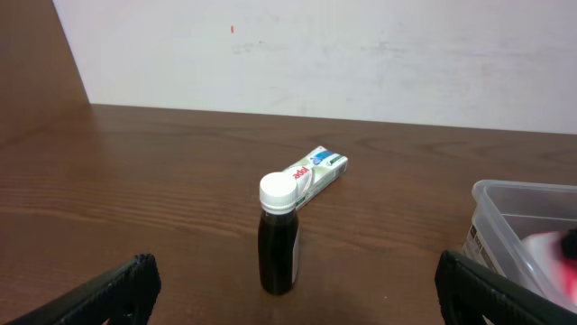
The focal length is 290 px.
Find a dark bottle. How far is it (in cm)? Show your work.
Pixel: (279, 219)
Edges: (258, 233), (297, 233)
Apparent span = 297 − 258 = 39 px
Real span ≈ 3.4 cm
Depth = focal length × real span ÷ apparent span = 290 × 3.4 ÷ 39 = 25.3 cm
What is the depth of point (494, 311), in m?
0.07
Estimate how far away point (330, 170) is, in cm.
40.7
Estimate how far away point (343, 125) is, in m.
0.58
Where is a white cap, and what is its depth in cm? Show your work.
Pixel: (279, 190)
Edges: (278, 172), (278, 214)
Apparent span = 214 − 172 = 42 px
Real span ≈ 3.3 cm
Depth = focal length × real span ÷ apparent span = 290 × 3.3 ÷ 42 = 22.8 cm
